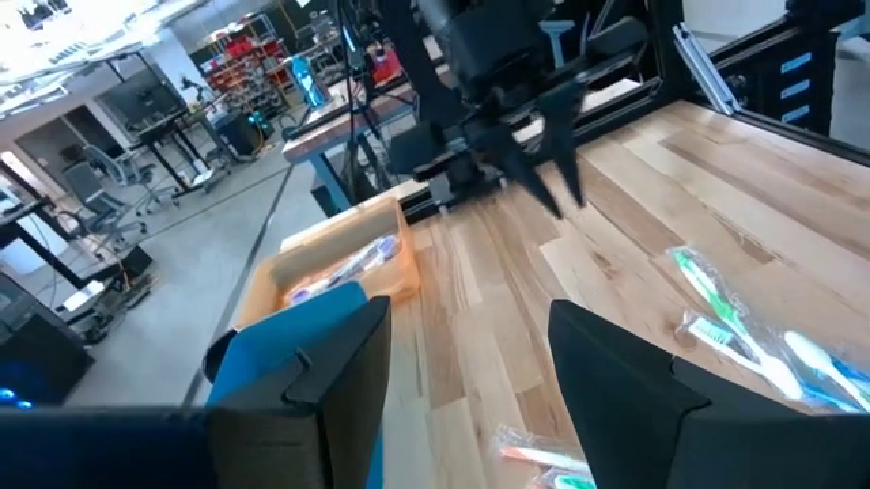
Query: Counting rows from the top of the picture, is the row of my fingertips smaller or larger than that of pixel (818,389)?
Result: Smaller
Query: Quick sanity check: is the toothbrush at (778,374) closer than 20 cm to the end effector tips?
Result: No
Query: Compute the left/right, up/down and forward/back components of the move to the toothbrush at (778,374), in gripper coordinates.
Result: Right by 22.7 cm, down by 13.1 cm, forward by 16.0 cm
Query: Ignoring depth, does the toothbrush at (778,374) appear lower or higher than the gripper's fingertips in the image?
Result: Lower
